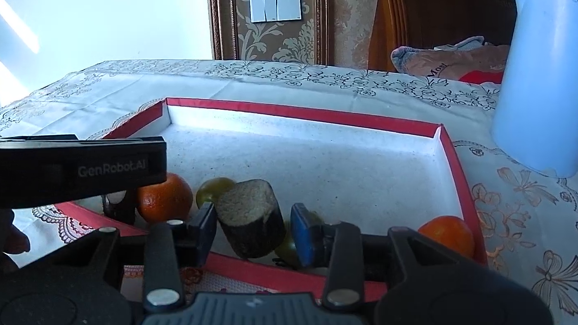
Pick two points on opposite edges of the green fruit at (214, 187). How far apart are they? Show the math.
Physical size ~ 2.9 cm
Endpoints: (196, 204), (225, 177)
Apparent size = sqrt((225 - 196)**2 + (204 - 177)**2) = 40 px
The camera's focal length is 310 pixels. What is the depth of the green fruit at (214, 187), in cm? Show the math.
Depth = focal length * physical size / apparent size = 310 * 2.9 / 40 = 22.5 cm
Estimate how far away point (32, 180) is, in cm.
8.0
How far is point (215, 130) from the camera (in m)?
0.352
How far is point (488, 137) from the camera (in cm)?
30.3
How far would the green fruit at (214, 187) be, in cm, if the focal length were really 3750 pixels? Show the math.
Depth = focal length * physical size / apparent size = 3750 * 2.9 / 40 = 271.9 cm
